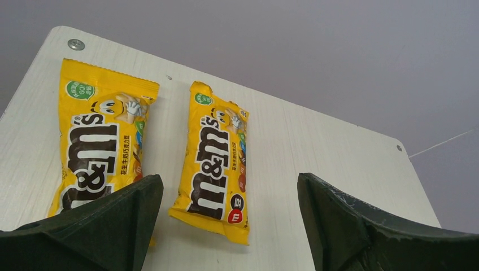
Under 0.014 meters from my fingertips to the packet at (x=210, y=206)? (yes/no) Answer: no
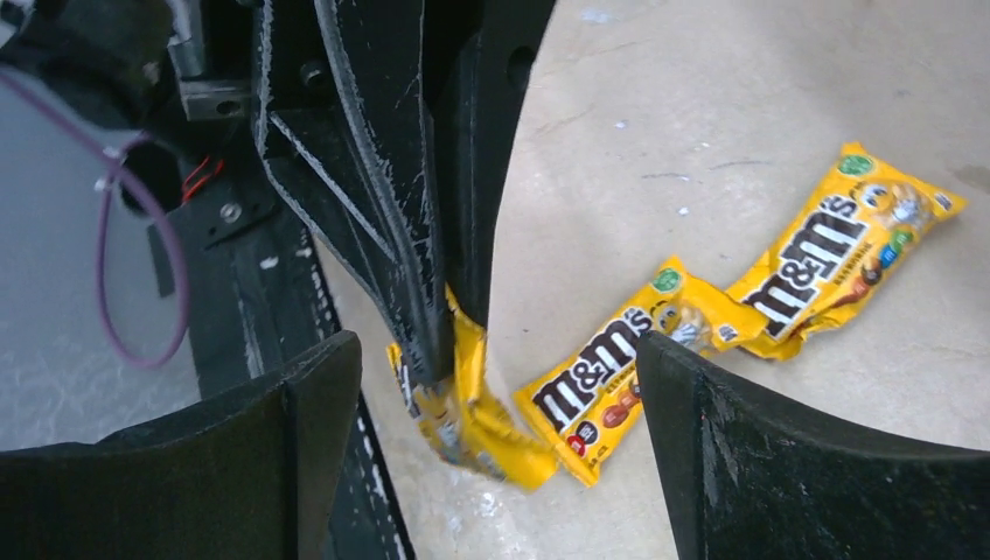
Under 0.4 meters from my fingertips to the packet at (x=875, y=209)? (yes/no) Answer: yes
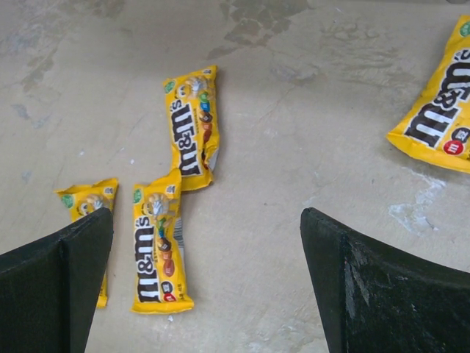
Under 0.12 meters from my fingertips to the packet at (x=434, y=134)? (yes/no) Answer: no
